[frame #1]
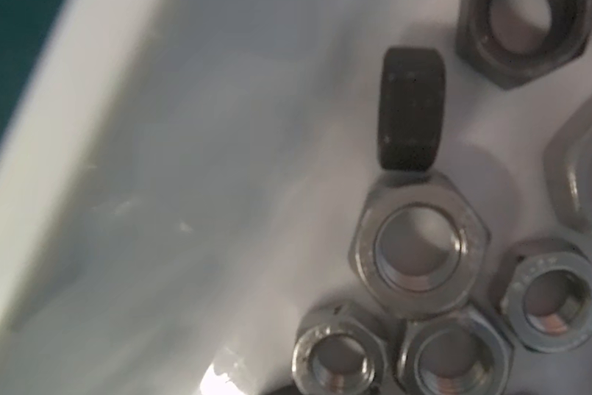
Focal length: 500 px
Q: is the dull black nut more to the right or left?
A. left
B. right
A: B
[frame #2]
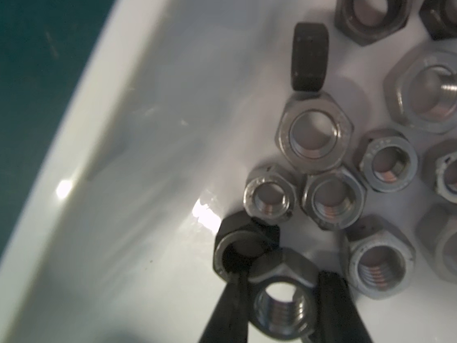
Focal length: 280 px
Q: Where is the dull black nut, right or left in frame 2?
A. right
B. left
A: A
